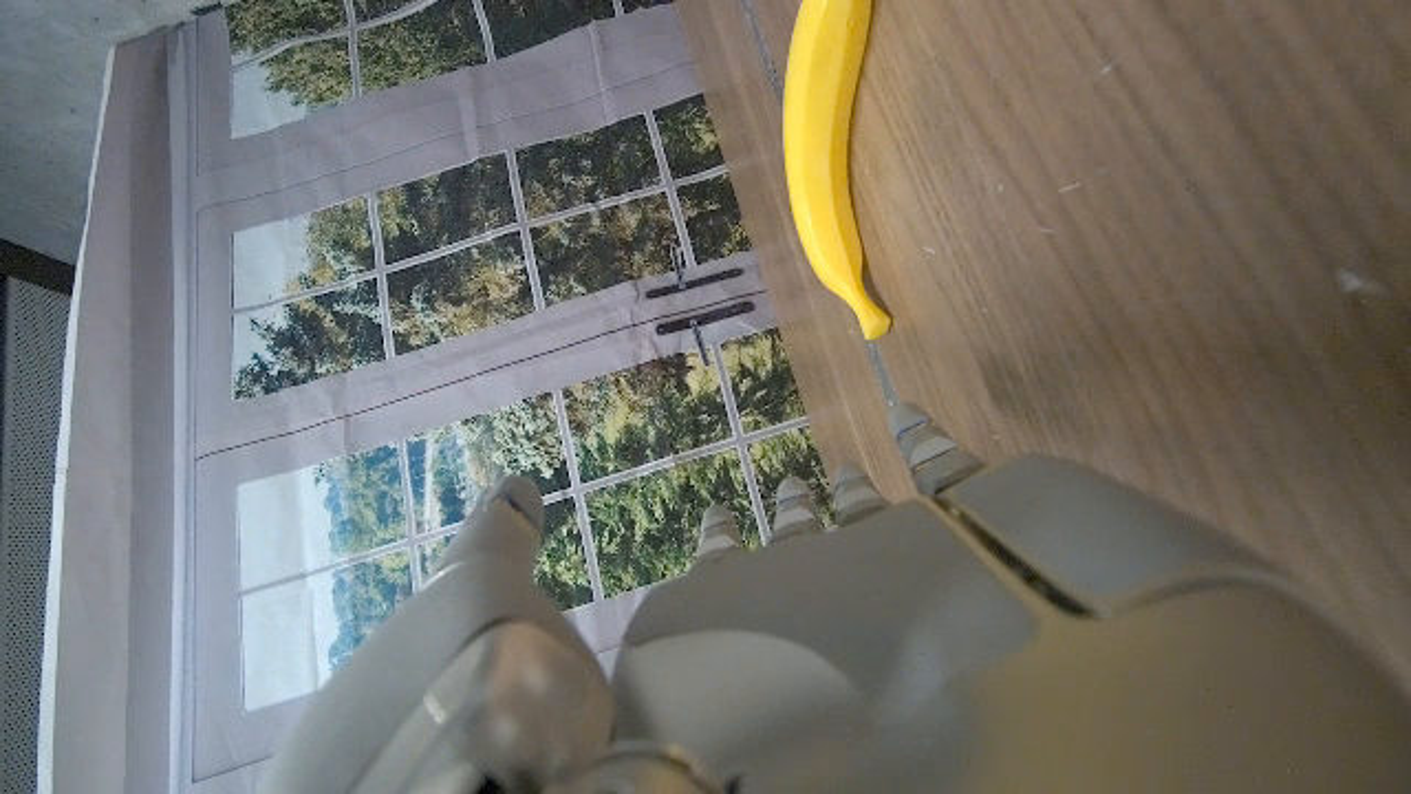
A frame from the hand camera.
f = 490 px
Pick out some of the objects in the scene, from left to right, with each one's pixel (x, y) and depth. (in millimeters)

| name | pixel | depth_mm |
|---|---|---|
| window print curtain | [415, 256] | 649 |
| yellow banana | [830, 36] | 216 |

